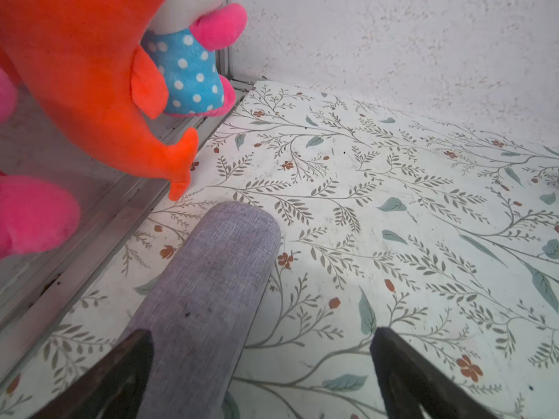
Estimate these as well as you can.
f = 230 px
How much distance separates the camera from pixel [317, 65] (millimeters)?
~411mm
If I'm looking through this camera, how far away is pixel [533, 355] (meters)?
~0.169m
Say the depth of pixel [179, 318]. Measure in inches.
~4.8in
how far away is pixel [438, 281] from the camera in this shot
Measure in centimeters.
~19.5cm
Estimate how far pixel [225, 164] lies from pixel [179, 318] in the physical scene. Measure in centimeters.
~17.0cm
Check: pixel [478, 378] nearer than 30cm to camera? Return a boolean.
true
